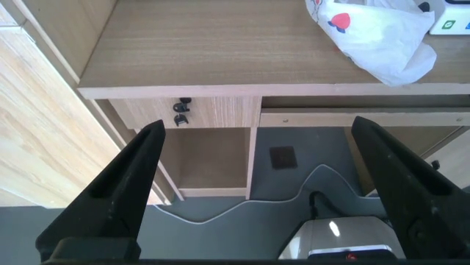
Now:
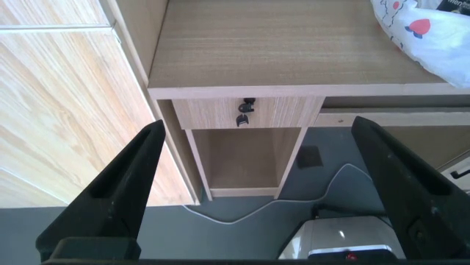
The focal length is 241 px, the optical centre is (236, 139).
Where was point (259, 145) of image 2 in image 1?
[231, 145]
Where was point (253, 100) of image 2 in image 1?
[189, 100]
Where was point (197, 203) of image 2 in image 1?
[168, 203]
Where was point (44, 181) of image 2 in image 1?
[5, 181]
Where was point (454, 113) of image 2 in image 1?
[398, 113]
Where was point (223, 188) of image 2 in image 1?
[193, 188]
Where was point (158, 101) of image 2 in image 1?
[97, 100]
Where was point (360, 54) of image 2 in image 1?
[296, 53]
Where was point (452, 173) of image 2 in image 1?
hidden
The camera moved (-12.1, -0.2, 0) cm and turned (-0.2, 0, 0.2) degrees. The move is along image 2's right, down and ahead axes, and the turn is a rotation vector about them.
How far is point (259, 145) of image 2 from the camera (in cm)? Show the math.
Match in image 1: (231, 145)
Lens distortion: small
Corrected for the turn = (231, 145) rotated by (0.2, 0, -0.2) degrees = (231, 144)
Disparity in x = 231 − 259 = -28 px
Pixels from centre = 231 − 236 = -5 px
Depth = (focal length × move right − pixels from centre × move ahead) / disparity = (241 × (-12.1) − (-5) × 0) / (-28) = (-2916.1 − 0) / (-28) = -2916.1 / (-28) = 104.1 cm
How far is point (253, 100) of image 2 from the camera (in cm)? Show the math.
Match in image 1: (189, 100)
Lens distortion: small
Corrected for the turn = (189, 100) rotated by (0.2, 0, -0.2) degrees = (189, 99)
Disparity in x = 189 − 253 = -64 px
Pixels from centre = 189 − 236 = -47 px
Depth = (focal length × move right − pixels from centre × move ahead) / disparity = (241 × (-12.1) − (-47) × 0) / (-64) = (-2916.1 − 0) / (-64) = -2916.1 / (-64) = 45.6 cm
